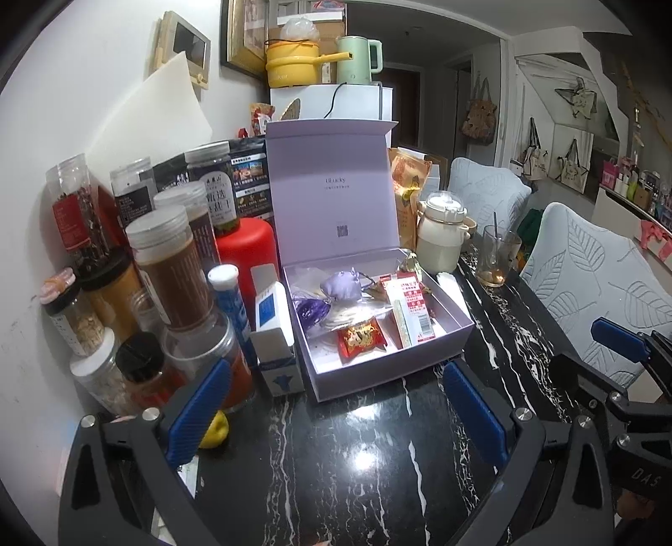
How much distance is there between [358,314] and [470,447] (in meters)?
0.228

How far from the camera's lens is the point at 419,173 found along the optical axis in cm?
42.5

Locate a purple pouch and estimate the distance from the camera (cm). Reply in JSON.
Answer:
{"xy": [340, 286], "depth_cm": 37.4}

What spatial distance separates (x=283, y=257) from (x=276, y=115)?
81.7cm

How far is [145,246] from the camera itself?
6.32 inches

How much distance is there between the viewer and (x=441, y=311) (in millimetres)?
377

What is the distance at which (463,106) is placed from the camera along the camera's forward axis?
220.4 cm

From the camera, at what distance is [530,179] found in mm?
1506

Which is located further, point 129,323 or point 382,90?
point 382,90

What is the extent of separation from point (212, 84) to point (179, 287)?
0.673m

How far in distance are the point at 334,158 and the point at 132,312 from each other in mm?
389

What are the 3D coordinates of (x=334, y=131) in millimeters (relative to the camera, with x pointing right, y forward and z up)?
(1, 392, 264)

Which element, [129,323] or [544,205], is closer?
[129,323]

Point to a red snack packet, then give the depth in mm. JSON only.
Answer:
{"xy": [361, 337], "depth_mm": 336}

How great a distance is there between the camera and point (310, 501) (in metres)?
0.187

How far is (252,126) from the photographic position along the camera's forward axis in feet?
2.340

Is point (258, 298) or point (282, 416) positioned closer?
point (282, 416)

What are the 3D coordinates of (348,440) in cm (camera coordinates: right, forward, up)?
(1.6, 24.6, -17.2)

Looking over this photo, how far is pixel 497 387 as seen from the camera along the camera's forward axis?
284 mm
